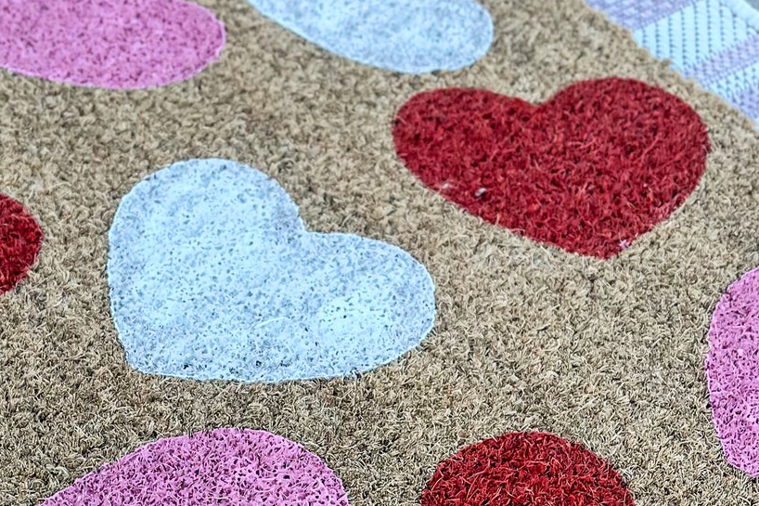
**Figure out the length of the white painted heart located at (255, 284).**
126 mm

**What's the distance to the white painted heart located at (255, 284) from the camera position?**
870 mm

